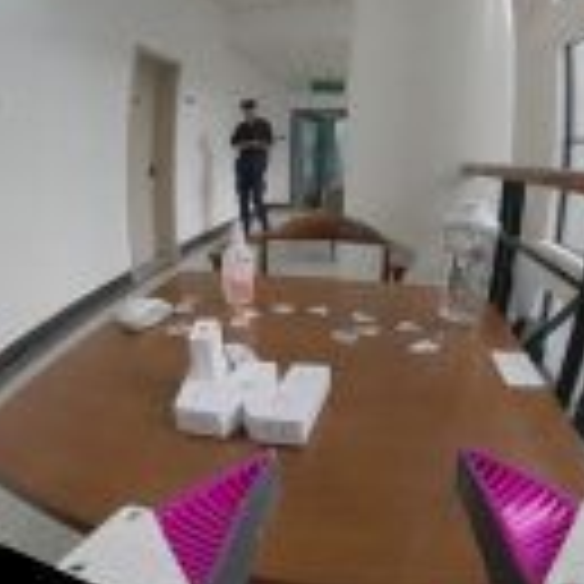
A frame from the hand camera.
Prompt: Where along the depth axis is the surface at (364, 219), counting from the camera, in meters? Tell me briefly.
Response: Roughly 1.79 m from the viewpoint.

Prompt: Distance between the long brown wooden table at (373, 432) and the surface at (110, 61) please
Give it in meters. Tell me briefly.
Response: It comes to 3.29 m.

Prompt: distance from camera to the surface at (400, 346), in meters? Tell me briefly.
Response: Somewhere near 0.56 m.

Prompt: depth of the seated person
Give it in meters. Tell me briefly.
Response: I can't spot any seated person.

